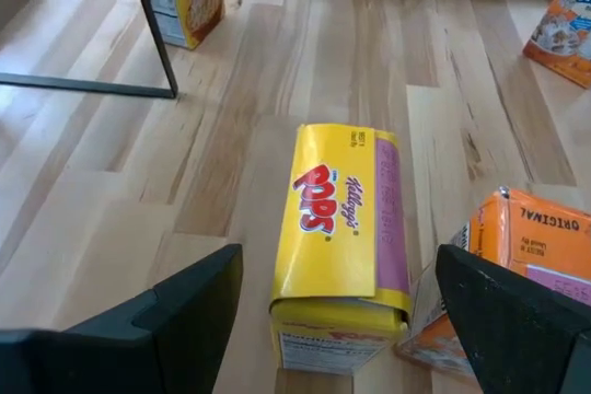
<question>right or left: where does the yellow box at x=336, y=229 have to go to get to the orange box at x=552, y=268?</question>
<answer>right</answer>
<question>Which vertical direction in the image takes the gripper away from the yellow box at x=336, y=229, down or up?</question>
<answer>down</answer>
